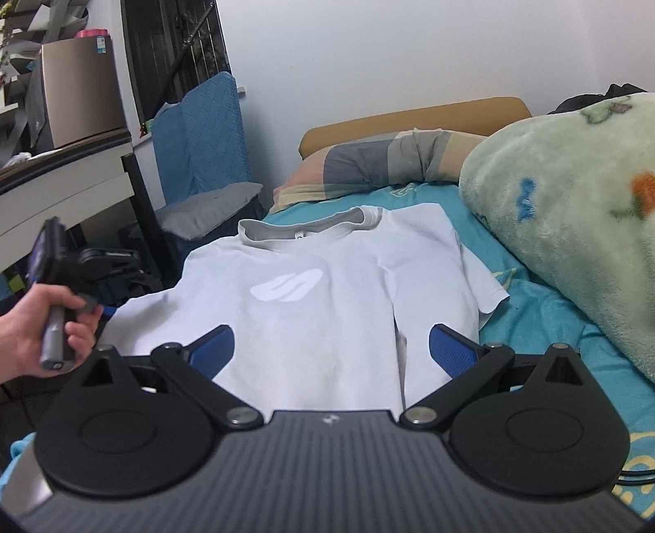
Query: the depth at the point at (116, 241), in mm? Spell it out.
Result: One thousand two hundred sixty-two millimetres
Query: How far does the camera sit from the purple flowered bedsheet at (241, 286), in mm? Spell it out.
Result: No purple flowered bedsheet in this image
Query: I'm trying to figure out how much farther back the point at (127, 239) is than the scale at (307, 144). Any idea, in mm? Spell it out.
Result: Can't see any scale
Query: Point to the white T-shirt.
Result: (319, 296)
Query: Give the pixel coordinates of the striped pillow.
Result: (381, 164)
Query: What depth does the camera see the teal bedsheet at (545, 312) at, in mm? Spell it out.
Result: Two hundred sixty-three millimetres
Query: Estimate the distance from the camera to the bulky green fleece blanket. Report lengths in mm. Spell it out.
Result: Two hundred eleven millimetres
